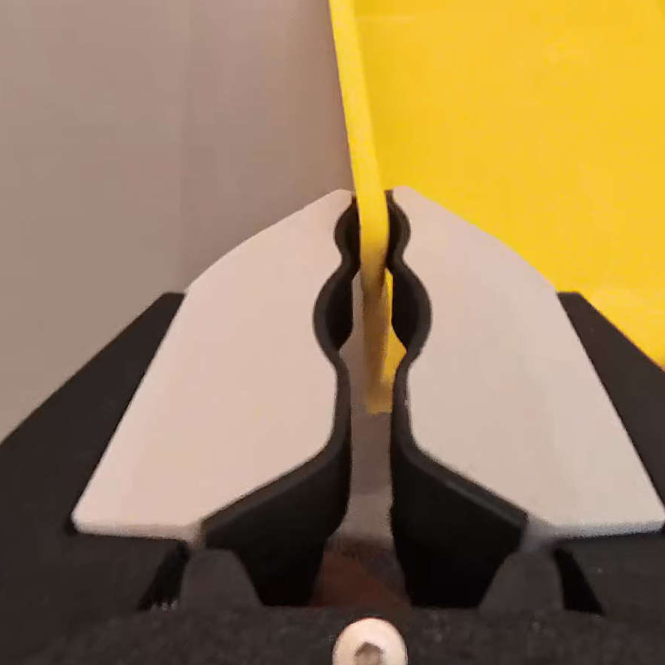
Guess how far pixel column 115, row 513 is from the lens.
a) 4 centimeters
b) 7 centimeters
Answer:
b)
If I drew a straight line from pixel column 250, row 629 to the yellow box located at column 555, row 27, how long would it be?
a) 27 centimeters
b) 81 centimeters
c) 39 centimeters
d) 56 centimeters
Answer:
a)
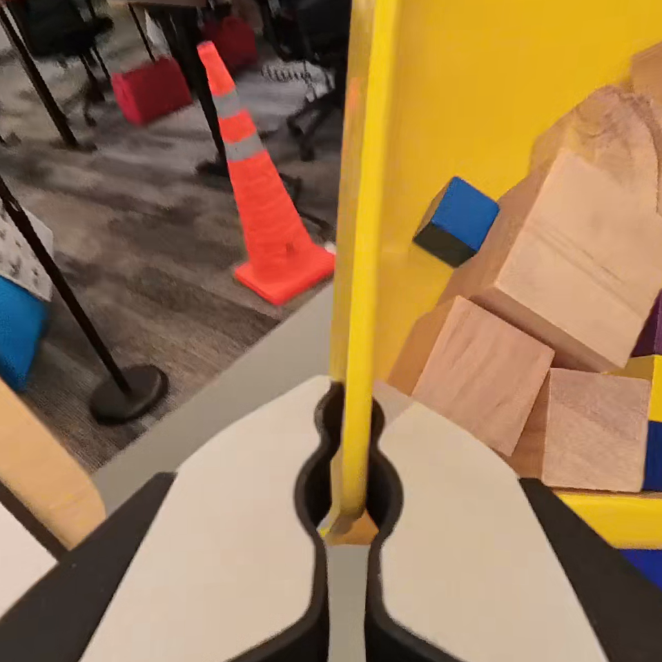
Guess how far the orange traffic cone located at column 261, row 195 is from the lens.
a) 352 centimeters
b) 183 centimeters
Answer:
b)
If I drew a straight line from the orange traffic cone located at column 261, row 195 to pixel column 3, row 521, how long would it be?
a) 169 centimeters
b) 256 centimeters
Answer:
a)
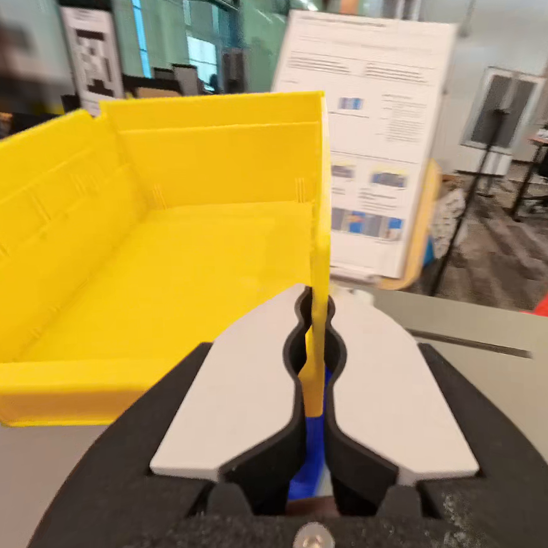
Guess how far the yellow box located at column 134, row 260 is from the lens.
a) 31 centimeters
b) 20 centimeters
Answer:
a)
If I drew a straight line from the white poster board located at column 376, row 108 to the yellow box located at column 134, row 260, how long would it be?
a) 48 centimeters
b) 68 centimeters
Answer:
a)
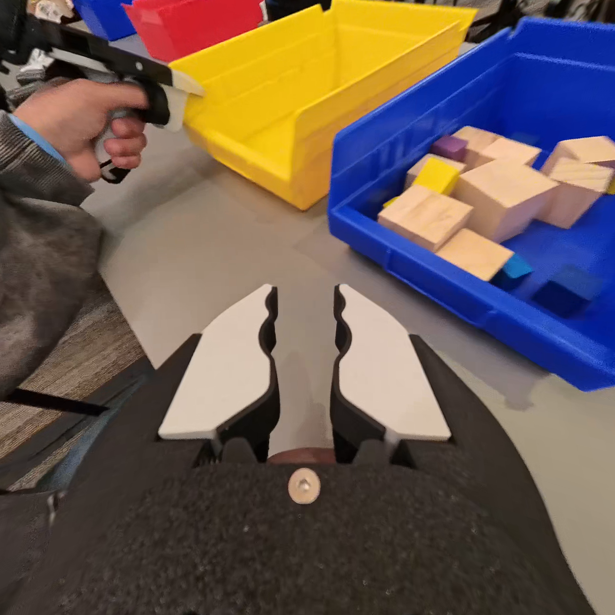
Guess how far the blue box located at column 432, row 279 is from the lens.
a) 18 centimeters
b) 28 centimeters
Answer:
a)
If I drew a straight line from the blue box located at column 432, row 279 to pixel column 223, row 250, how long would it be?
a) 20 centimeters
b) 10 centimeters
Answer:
a)
